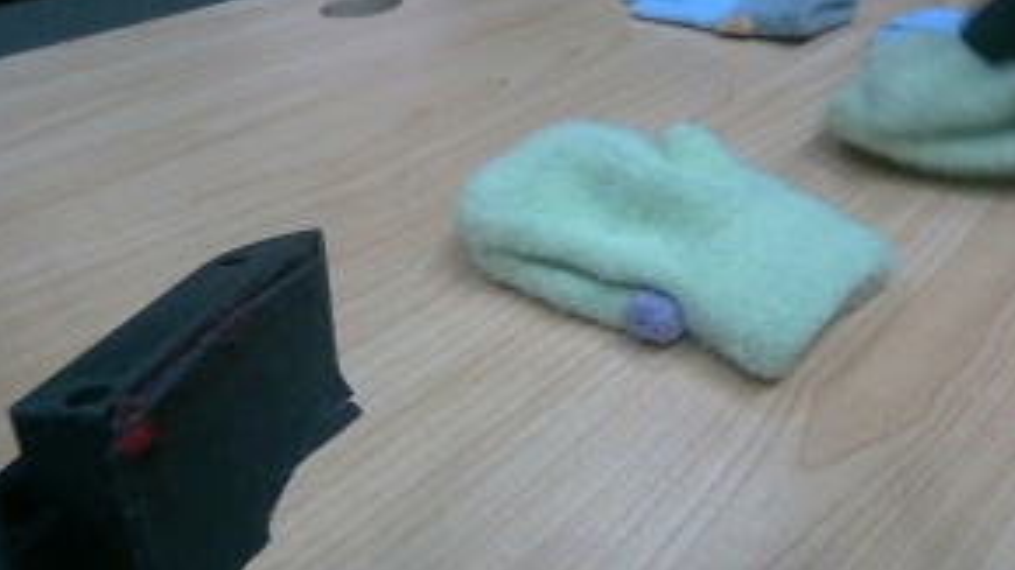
Is it true that the green mitten near [614, 218] is closer to the camera than the blue knitted glove near [740, 5]?
yes
If the blue knitted glove near [740, 5] is ranked as less distant from the camera than the green mitten near [614, 218], is that ranking correct or wrong?
wrong
Where should a robot be, left or right of the blue knitted glove near [740, 5], to push it away from the side edge of the picture it's nearest?
right
